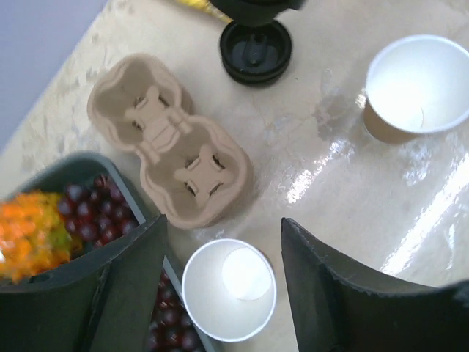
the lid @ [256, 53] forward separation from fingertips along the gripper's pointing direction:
28 centimeters
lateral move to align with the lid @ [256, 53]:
Right 3 centimeters
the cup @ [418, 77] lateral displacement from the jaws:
Right 19 centimeters
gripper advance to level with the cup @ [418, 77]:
18 centimeters
